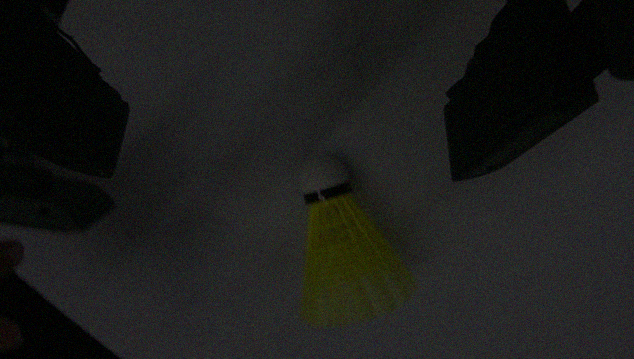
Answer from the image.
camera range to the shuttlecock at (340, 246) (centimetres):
16
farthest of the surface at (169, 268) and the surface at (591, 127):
surface at (169, 268)
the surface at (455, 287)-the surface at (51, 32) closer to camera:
surface at (51, 32)
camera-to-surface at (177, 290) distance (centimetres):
24
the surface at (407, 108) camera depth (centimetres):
17
